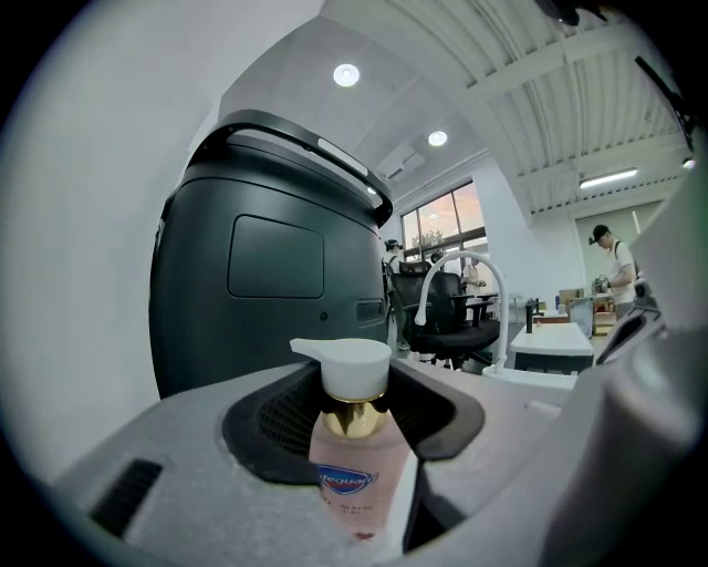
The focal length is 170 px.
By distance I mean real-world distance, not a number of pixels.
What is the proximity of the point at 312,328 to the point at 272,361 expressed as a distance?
0.275 ft

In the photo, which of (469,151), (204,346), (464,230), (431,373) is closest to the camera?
(431,373)

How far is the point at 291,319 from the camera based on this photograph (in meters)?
0.252

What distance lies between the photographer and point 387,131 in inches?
142.20

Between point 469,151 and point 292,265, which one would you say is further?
point 469,151

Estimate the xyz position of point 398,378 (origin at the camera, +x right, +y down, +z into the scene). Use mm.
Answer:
(24, 52, 79)

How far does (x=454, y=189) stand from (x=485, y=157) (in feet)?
5.343

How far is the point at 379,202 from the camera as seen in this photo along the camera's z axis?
468 millimetres

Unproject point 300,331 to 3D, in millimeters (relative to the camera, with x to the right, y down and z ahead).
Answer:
(-88, 85, 259)

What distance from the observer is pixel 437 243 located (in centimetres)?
574.4

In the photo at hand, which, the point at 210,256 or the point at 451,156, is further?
the point at 451,156

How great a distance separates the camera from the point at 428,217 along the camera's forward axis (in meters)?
6.037

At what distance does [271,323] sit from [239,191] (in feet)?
0.699

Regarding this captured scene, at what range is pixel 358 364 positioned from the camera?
7.7 cm

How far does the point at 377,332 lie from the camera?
411 millimetres

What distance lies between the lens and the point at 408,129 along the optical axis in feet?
11.311

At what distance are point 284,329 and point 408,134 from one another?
18.301 ft
